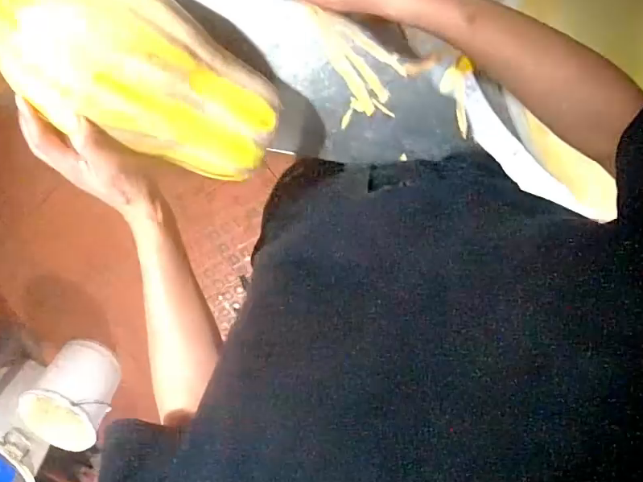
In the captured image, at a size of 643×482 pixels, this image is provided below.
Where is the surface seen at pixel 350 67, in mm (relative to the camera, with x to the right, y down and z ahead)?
(37, -192, 532)

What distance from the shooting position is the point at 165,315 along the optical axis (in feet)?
1.487

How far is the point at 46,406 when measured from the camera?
5.015ft

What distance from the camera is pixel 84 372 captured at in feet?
5.150

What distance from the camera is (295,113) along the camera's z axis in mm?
572

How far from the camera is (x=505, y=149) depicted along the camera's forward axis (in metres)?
0.568

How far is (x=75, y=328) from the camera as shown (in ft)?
5.721

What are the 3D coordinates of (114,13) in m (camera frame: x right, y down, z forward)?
(-0.170, -0.191, 0.358)

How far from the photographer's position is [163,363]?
1.498 feet

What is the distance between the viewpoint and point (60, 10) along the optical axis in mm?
340

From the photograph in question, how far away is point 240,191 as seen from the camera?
1571 mm

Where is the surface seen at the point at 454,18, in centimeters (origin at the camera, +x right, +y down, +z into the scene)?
(10.5, -15.8, 33.2)
